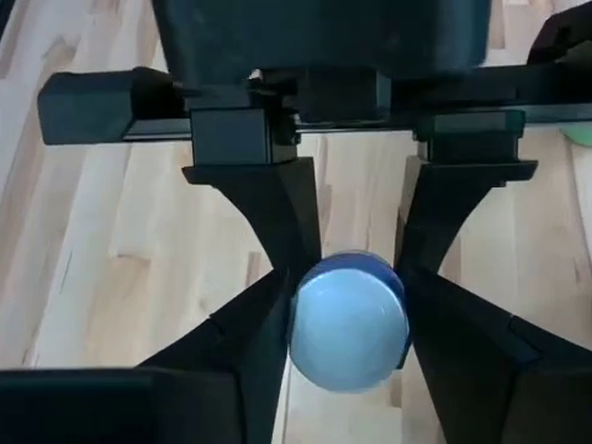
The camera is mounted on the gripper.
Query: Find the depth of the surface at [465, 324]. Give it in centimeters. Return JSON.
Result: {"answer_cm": 7.3}
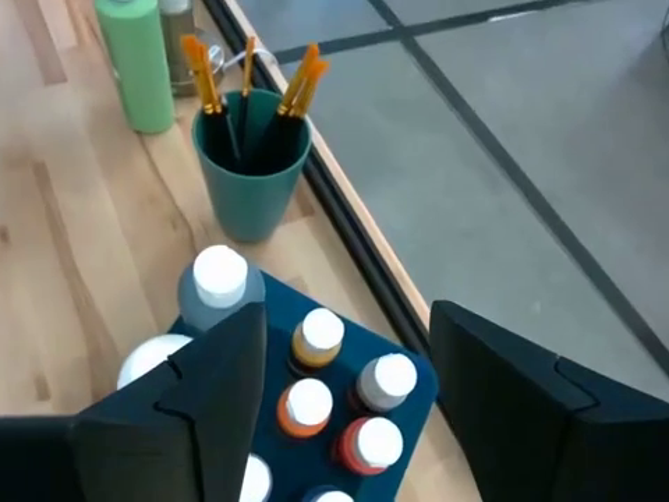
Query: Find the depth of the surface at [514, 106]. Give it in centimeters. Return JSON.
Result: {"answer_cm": 187.8}
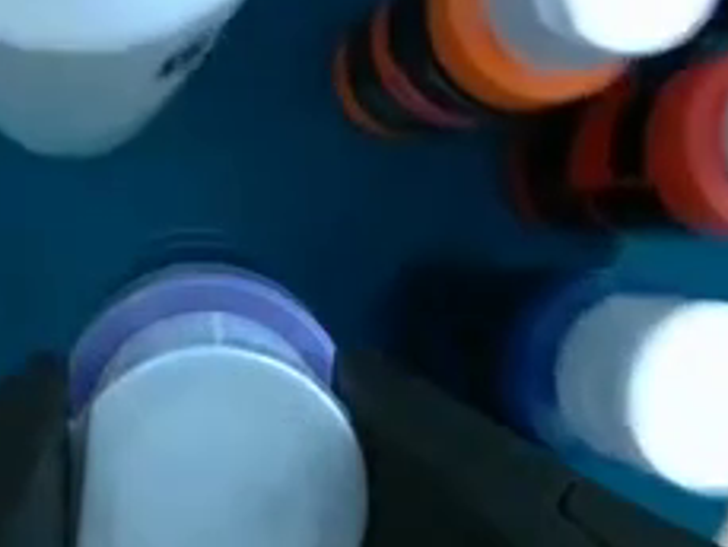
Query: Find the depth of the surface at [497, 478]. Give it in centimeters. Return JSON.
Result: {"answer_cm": 8.1}
